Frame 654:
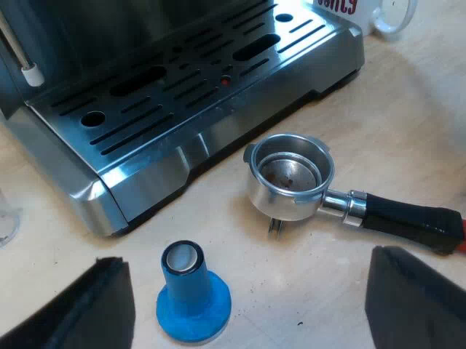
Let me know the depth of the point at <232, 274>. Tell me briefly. About 32.5 cm from the camera.
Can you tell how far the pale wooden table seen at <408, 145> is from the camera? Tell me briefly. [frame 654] Its depth is about 40.6 cm.
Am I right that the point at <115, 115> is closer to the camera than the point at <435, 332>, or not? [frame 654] No
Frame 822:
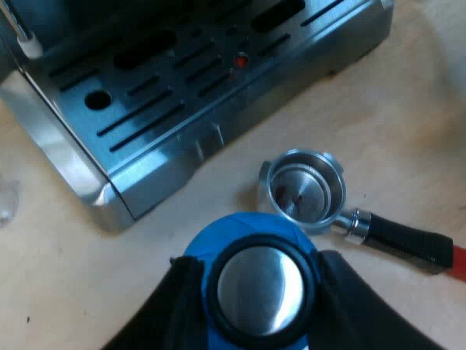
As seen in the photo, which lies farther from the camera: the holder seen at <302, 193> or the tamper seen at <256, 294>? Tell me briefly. The holder is further.
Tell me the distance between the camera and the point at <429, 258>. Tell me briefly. Close to 35.3 cm.
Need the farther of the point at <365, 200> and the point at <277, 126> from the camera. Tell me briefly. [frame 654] It would be the point at <277, 126>.
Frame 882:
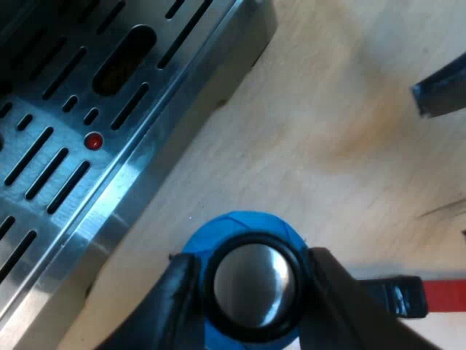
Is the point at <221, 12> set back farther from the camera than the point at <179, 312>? Yes
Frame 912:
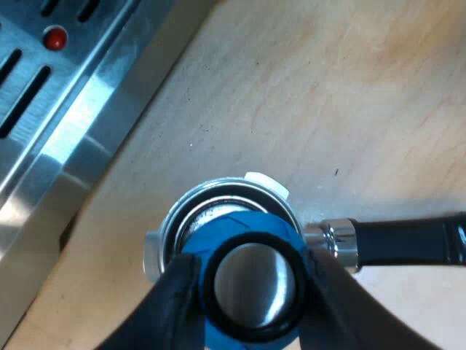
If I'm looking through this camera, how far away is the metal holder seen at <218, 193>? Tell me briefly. Roughly 18.1 cm.
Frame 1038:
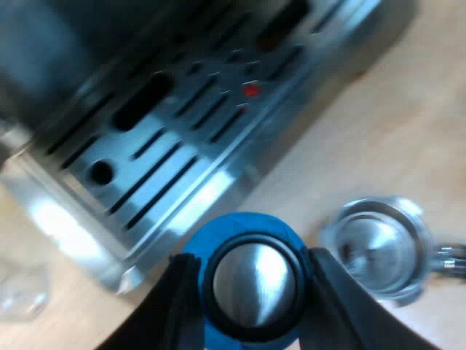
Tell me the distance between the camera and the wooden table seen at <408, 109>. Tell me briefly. Its depth is about 34.5 cm.
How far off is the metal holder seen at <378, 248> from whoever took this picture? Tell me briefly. It's about 26.9 cm away.
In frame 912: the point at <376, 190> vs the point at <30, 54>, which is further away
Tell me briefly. Farther: the point at <376, 190>
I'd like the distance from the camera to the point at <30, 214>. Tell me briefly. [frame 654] That's 36.8 cm.
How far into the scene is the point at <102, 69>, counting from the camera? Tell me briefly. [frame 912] The point at <102, 69> sits about 19.5 cm away.
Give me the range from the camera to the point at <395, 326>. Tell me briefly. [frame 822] 8.0 cm or so.
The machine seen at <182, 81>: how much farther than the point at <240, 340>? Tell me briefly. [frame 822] The gap is 27.2 cm.
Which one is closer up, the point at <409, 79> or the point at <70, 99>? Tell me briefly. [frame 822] Going with the point at <70, 99>.
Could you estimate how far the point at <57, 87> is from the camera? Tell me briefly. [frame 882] About 27.5 cm.
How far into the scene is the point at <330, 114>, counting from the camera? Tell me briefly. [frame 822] The camera is 43.1 cm from the point at <330, 114>.
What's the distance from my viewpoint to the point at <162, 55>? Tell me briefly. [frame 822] Approximately 37.6 cm.
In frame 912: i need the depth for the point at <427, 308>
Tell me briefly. Depth: 23.1 cm.
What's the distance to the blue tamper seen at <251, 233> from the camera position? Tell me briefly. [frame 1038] About 10.1 cm.
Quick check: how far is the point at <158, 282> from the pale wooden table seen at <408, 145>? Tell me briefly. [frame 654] Roughly 25.3 cm.
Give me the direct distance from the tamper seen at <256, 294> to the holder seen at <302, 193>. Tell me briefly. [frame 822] Close to 25.6 cm.
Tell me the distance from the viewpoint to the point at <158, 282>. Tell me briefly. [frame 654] Roughly 32.3 cm.
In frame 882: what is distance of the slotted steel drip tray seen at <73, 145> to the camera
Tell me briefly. Roughly 26.4 cm from the viewpoint.
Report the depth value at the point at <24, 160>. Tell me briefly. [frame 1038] 29.9 cm or so.
